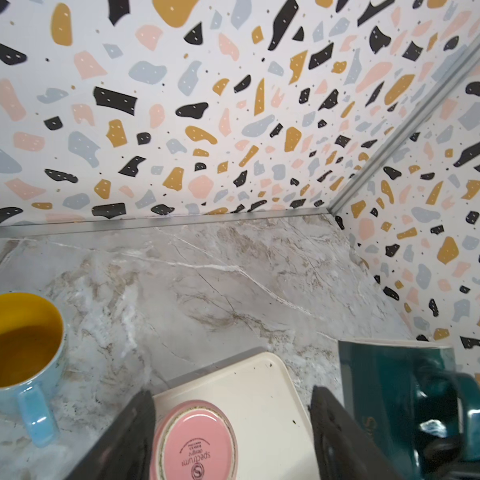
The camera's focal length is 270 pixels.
Query: Compared with panning right, does panning the camera left carry less or more chance of the mug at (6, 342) blocking the middle of the view?
Result: more
Query: In a NumPy image array indexed as img[row, col] with row 0 at the top, is the row index of the handle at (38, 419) larger than that of the mug?
Result: yes
